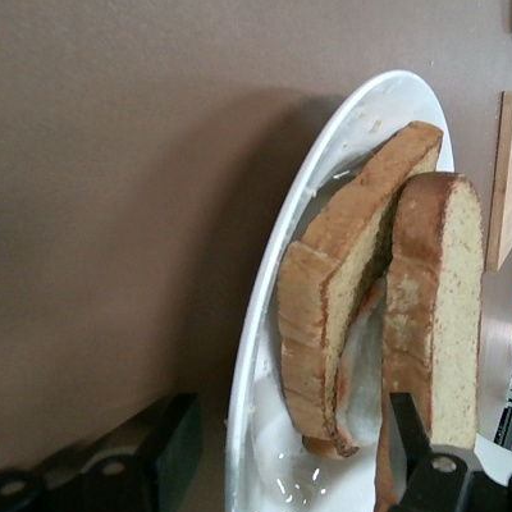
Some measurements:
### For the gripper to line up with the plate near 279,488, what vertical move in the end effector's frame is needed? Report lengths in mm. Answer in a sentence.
The up/down move of the end effector in its own frame that lines it up with the plate near 279,488 is 43 mm down.

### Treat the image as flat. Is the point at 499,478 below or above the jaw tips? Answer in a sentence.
In the image, the point at 499,478 is below the jaw tips.

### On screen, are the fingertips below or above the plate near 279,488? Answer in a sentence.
In the picture, the fingertips are above the plate near 279,488.

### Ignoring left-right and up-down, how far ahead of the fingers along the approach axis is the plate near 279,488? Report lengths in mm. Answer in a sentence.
The forward distance from the fingertips along the approach axis to the plate near 279,488 is 27 mm.

